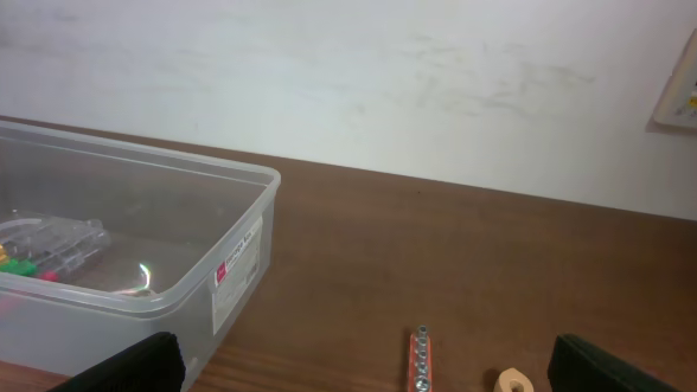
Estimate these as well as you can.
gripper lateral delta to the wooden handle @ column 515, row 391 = right: 11.0 centimetres
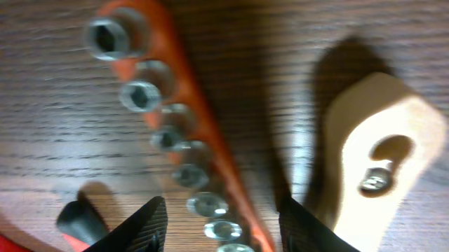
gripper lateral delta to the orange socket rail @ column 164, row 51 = left: 1.6 centimetres
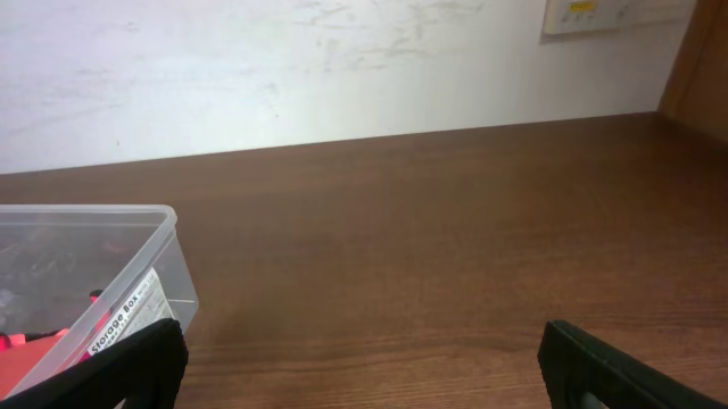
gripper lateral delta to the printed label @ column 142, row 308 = left: 14.8 centimetres
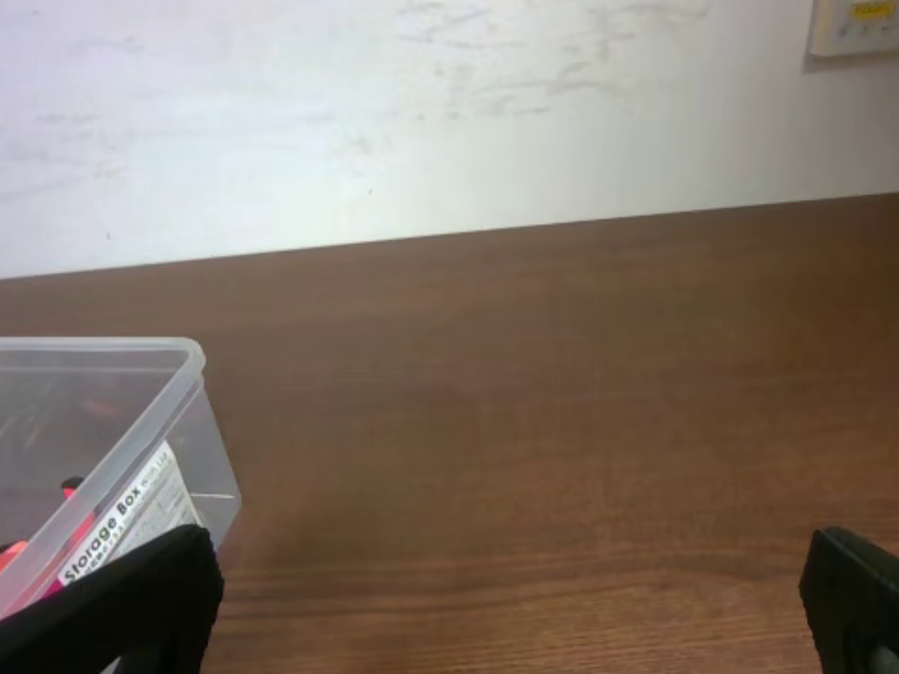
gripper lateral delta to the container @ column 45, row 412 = left: 25.2 centimetres
